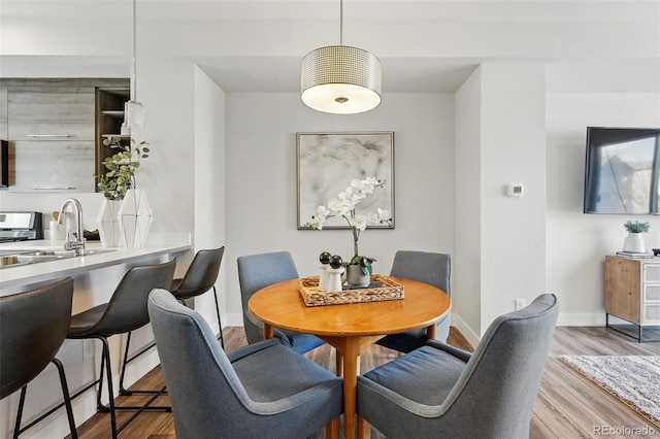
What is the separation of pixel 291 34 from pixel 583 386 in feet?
11.0

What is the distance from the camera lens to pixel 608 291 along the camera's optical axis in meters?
3.12

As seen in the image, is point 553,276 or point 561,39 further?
point 553,276

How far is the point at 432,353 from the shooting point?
1.46 metres

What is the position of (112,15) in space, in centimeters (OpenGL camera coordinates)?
(-179, 168, -260)

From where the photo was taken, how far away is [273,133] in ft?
10.8

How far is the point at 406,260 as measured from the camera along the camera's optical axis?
7.55 ft

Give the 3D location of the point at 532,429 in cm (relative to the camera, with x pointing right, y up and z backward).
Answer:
(109, -113, -170)

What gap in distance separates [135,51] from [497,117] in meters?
3.03

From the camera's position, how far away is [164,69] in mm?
2645

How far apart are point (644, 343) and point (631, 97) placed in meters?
2.41

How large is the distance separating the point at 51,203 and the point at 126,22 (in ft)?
6.68

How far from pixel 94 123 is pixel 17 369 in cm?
291

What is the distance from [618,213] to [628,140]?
0.70 m

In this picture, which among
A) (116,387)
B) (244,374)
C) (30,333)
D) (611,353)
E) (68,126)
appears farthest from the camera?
(68,126)

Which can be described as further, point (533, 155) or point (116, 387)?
point (533, 155)

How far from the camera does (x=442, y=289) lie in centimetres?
205

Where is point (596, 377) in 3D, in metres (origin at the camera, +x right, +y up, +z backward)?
(1.83, -1.09, -2.17)

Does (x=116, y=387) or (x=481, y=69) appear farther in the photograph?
(x=481, y=69)

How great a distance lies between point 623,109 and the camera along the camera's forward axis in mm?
3240

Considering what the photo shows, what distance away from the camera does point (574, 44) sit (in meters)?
2.60

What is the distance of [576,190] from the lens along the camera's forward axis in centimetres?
322

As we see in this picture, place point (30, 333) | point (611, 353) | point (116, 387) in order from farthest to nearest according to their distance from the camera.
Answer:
point (611, 353)
point (116, 387)
point (30, 333)
